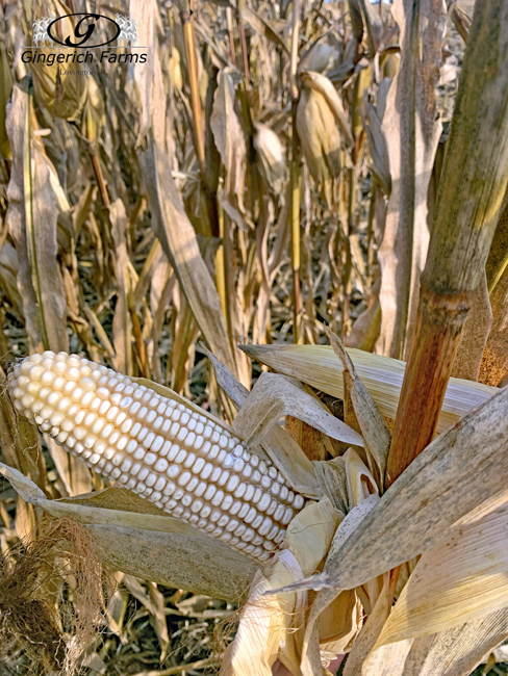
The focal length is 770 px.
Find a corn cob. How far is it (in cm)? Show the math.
Pixel: (156, 450)
Opposite edges: (17, 367), (285, 525)
Size in pixels = √((285 − 17)² + (525 − 367)²) = 311 px
Actual size ≈ 17.6 cm
Distance = focal length × actual size ÷ size in pixels = 770 × 17.6 ÷ 311 = 43.6 cm
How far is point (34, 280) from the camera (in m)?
0.626
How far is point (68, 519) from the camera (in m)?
0.469
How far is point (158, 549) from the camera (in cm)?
46.8
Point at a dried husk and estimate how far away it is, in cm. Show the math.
Pixel: (370, 373)
Opposite edges: (238, 346), (484, 400)
Size in pixels = √((484 − 238)² + (400 − 346)²) = 252 px
Actual size ≈ 14.9 cm
Distance = focal length × actual size ÷ size in pixels = 770 × 14.9 ÷ 252 = 45.5 cm
